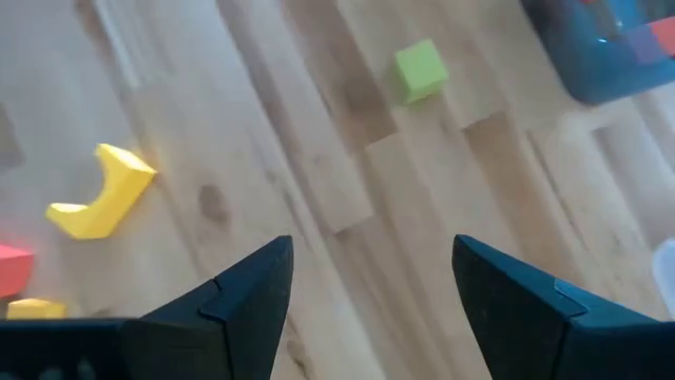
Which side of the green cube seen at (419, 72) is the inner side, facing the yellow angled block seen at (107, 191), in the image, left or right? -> Left.
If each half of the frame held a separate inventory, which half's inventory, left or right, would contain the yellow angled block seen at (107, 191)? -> Left.
